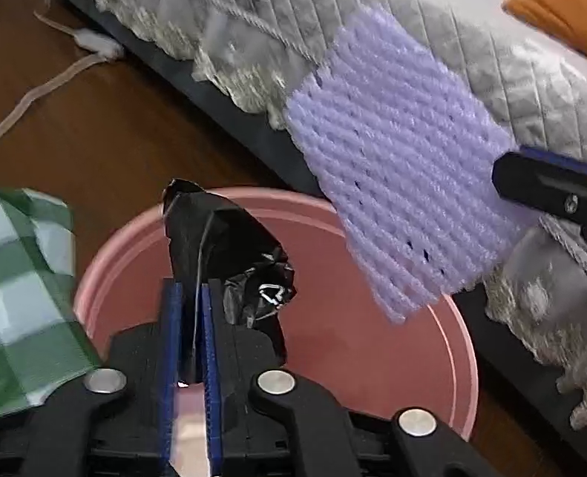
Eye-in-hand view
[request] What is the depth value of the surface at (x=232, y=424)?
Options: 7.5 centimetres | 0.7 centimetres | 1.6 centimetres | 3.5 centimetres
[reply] 7.5 centimetres
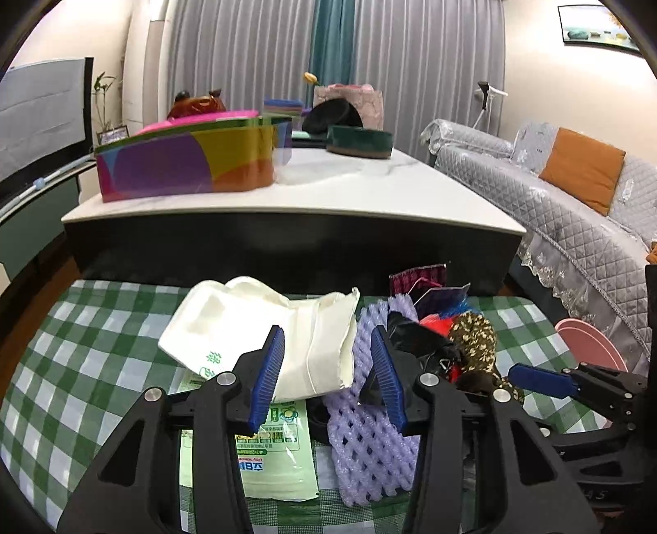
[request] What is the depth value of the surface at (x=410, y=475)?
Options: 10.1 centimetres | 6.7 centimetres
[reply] 10.1 centimetres
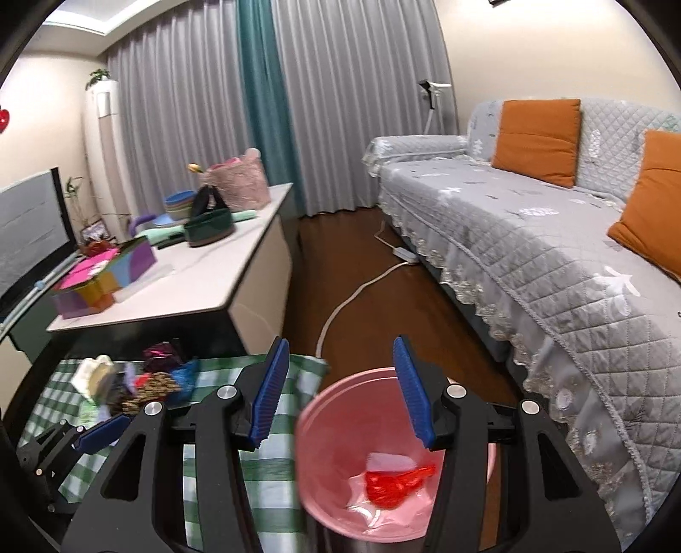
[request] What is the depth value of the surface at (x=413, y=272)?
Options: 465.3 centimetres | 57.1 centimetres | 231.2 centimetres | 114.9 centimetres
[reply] 114.9 centimetres
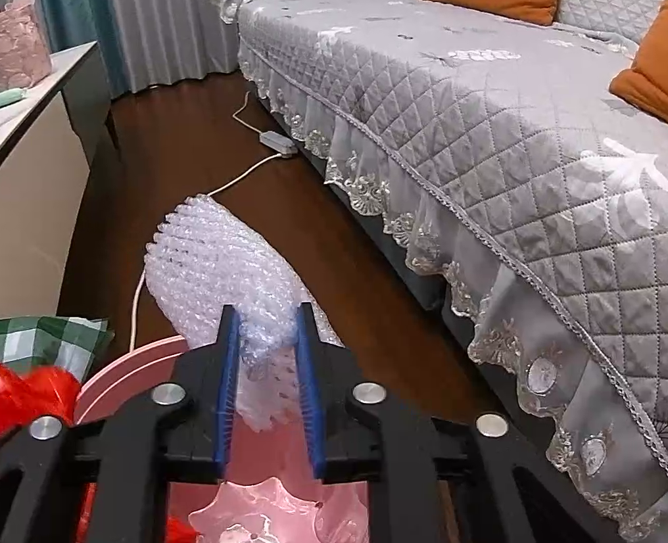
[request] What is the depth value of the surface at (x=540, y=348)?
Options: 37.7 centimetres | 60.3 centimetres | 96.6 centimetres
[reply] 37.7 centimetres
